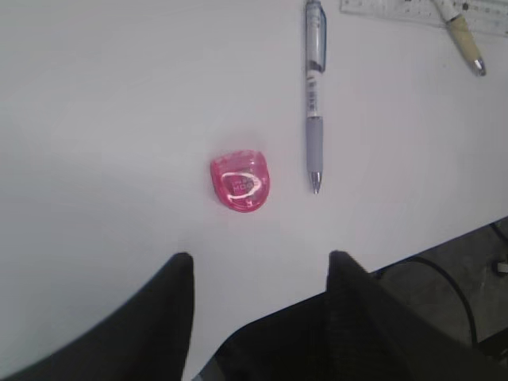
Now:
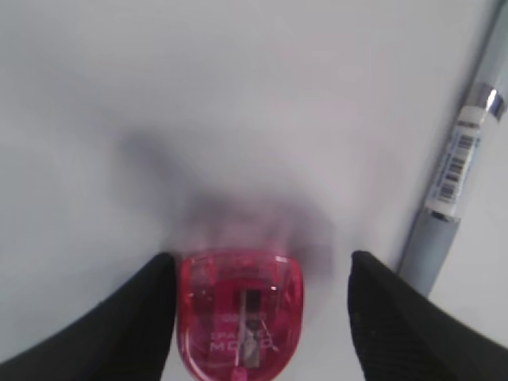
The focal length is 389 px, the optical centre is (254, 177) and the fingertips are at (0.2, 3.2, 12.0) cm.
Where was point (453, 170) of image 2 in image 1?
[311, 97]
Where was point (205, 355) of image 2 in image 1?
[232, 193]
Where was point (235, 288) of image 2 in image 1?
[236, 163]
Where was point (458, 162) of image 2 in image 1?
[312, 93]
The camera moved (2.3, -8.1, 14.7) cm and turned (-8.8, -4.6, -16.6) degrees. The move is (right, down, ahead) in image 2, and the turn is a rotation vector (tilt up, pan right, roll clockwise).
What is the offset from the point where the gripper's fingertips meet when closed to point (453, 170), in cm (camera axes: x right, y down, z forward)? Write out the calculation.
In image 1: (311, 97)
Lens distortion: small
Without the rotation = (311, 97) rotated by (8.8, 4.6, 16.6) degrees = (377, 57)
Parallax in y = 57 − 170 = -113 px
Pixels from centre = 57 − 177 = -120 px
Depth = (focal length × move down − pixels from centre × move ahead) ÷ parallax = (389 × (-8.1) − (-120) × 14.7) ÷ (-113) = (-3150.9 − (-1764)) ÷ (-113) = -1386.9 ÷ (-113) = 12.3 cm
Right of the camera = (x − centre x) × depth ÷ focal length = (453 − 254) × 12.3 ÷ 389 = 6.3 cm
Down from the camera = (y − centre y) × depth ÷ focal length = (170 − 177) × 12.3 ÷ 389 = -0.2 cm
Offset = (right, down, depth) − fingertips = (6.3, -0.2, 12.3) − (0.2, 3.2, 12.0) = (6.1, -3.4, 0.3) cm
If I closed now, would that point be between the fingertips? no
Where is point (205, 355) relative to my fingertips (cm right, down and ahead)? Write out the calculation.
In image 1: (232, 193)
Lens distortion: small
Without the rotation = (232, 193) rotated by (8.8, 4.6, 16.6) degrees = (268, 131)
Parallax in y = 131 − 355 = -224 px
Pixels from centre = 131 − 177 = -46 px
Depth = (focal length × move down − pixels from centre × move ahead) ÷ parallax = (389 × (-8.1) − (-46) × 14.7) ÷ (-224) = (-3150.9 − (-676.2)) ÷ (-224) = -2474.7 ÷ (-224) = 11.0 cm
Right of the camera = (x − centre x) × depth ÷ focal length = (205 − 254) × 11.0 ÷ 389 = -1.4 cm
Down from the camera = (y − centre y) × depth ÷ focal length = (355 − 177) × 11.0 ÷ 389 = 5.0 cm
Offset = (right, down, depth) − fingertips = (-1.4, 5.0, 11.0) − (0.2, 3.2, 12.0) = (-1.6, 1.8, -1.0) cm
If I closed now, would that point be between the fingertips? maybe
